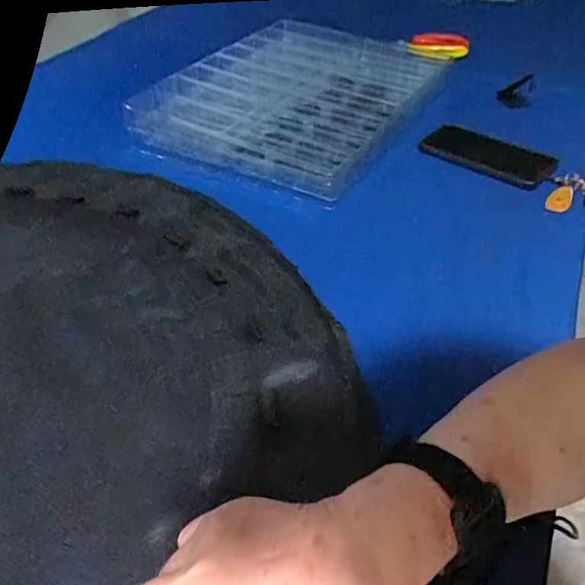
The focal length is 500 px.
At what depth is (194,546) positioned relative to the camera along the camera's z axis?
26.2 centimetres

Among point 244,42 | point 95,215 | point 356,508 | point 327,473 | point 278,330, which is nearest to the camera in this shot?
point 356,508

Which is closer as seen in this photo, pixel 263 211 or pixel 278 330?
pixel 278 330

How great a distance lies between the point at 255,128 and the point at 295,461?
463 millimetres

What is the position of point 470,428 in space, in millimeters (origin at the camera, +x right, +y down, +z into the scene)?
(103, 79, 291)

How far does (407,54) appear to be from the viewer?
0.83 metres

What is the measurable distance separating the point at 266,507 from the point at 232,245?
0.31 metres

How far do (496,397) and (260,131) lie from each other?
490 mm

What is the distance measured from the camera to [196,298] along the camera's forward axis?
49.1 cm

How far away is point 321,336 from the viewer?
44.2 centimetres

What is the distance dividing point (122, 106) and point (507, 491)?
27.06 inches

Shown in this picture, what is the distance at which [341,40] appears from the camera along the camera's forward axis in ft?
2.94

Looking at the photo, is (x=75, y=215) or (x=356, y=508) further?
(x=75, y=215)

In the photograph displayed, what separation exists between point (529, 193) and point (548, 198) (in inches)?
1.10

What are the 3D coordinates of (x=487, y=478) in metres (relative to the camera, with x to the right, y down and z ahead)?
(0.105, 0.101, 0.271)

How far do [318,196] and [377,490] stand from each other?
1.334ft

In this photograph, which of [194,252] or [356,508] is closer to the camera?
[356,508]

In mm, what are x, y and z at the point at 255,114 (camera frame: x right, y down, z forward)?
(-51, -248, 698)

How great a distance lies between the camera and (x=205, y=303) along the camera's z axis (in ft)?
1.59

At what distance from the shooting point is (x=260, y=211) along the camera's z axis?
66.8 cm

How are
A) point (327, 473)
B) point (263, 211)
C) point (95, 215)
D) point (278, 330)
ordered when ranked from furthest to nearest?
point (263, 211) → point (95, 215) → point (278, 330) → point (327, 473)

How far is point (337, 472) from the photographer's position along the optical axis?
369 millimetres

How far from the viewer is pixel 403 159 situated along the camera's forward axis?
0.67 meters
